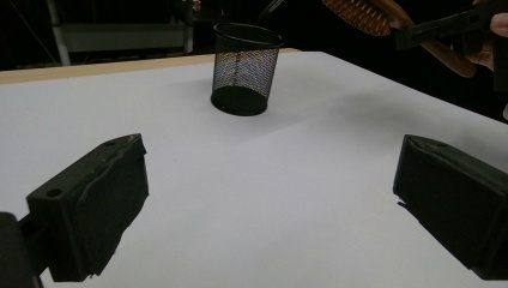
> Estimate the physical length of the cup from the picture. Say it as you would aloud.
One hundred twenty-seven millimetres
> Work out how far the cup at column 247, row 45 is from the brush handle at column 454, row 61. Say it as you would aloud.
Two hundred sixty-one millimetres
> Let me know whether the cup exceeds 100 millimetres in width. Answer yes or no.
No
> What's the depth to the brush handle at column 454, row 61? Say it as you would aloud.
Three hundred twenty-four millimetres
